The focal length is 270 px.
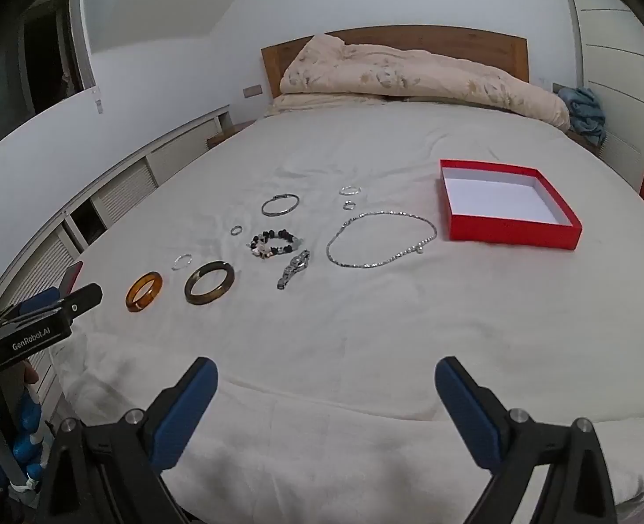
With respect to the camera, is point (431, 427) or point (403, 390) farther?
point (403, 390)

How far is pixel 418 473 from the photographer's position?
0.137 m

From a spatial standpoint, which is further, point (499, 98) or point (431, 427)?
point (499, 98)

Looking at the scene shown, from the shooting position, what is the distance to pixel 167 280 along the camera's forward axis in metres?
0.378

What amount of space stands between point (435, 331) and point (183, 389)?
0.220m

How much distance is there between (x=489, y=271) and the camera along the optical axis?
27.2 centimetres

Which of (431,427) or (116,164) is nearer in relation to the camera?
(431,427)

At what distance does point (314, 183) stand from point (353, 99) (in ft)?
3.536

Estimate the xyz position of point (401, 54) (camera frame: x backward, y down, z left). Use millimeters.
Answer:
(-1224, -1262, -461)

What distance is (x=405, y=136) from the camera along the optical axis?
0.704m

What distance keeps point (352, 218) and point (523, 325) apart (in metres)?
0.278

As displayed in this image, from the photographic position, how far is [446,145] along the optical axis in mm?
610

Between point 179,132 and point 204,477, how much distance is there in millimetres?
1968

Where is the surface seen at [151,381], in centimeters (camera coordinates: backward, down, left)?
(-23.7, 13.0, 19.3)

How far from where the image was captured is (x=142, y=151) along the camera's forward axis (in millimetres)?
1277

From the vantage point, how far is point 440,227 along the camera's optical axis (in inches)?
13.73

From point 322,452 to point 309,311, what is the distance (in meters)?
0.146

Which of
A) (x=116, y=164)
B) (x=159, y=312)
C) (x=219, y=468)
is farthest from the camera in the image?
(x=116, y=164)

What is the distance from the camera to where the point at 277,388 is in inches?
8.60

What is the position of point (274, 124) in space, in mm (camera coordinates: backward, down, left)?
(-1221, -694, 240)

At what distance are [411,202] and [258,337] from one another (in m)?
0.305

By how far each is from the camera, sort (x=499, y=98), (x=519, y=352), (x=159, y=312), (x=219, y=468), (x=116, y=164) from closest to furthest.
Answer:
(x=219, y=468) → (x=519, y=352) → (x=159, y=312) → (x=499, y=98) → (x=116, y=164)

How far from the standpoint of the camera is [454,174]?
17.62 inches
